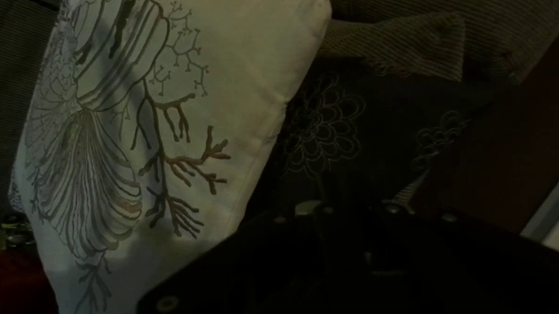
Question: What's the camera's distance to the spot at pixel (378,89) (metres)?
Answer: ~0.268 m

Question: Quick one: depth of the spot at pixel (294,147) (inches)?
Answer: ~11.4 in

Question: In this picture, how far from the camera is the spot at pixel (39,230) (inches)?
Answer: ~14.9 in

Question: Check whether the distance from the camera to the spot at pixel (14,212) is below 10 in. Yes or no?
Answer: No

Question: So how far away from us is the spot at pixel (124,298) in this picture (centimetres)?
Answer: ~29.8 cm

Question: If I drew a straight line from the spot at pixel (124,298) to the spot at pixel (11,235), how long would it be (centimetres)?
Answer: ~59.6 cm

